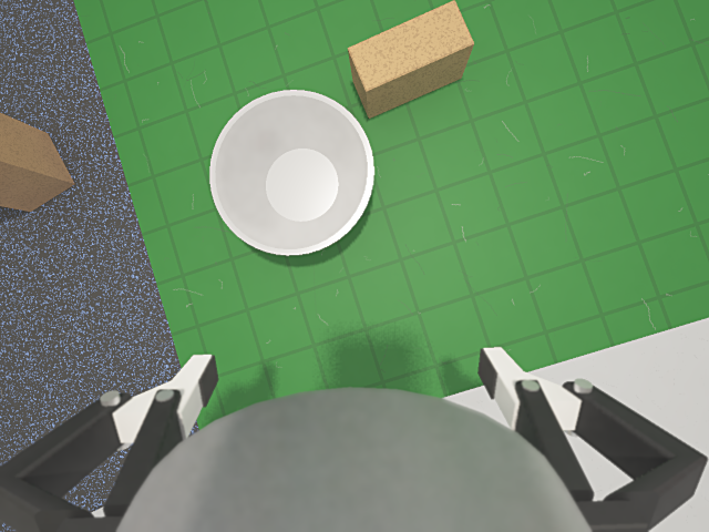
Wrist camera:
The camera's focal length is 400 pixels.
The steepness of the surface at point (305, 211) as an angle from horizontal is 0°.
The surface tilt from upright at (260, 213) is 40°.
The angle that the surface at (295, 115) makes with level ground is 57°.
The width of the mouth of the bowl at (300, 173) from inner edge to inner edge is 9 cm.
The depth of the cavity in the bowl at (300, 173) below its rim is 3 cm.
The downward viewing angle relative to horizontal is 85°.
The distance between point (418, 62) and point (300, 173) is 9 cm.
